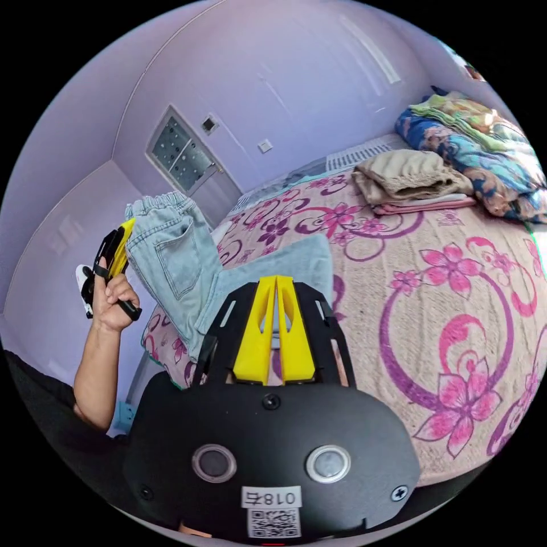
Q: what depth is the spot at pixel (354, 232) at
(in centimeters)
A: 38.9
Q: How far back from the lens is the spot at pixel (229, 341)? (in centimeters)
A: 7.2
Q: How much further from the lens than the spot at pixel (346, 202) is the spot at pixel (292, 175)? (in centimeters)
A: 67.9
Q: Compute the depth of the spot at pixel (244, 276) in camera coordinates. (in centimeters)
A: 49.9
